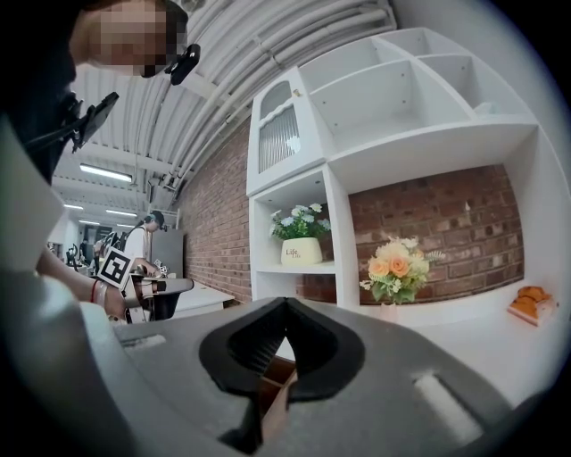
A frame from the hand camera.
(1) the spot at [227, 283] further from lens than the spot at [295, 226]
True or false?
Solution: True
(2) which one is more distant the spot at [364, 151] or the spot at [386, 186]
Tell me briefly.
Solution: It would be the spot at [386, 186].
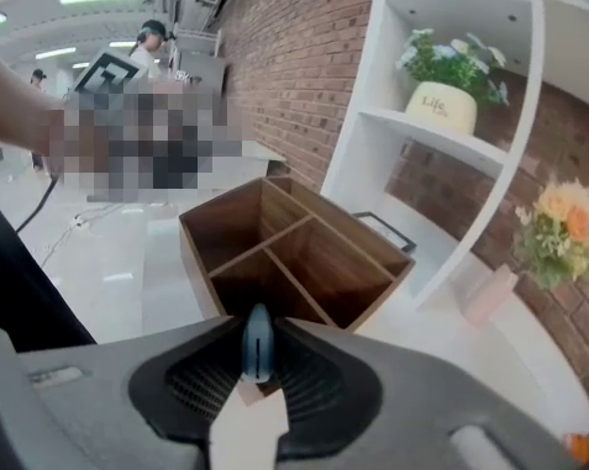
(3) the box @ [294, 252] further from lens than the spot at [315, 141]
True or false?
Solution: False
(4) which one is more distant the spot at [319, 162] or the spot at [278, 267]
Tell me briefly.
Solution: It would be the spot at [319, 162].
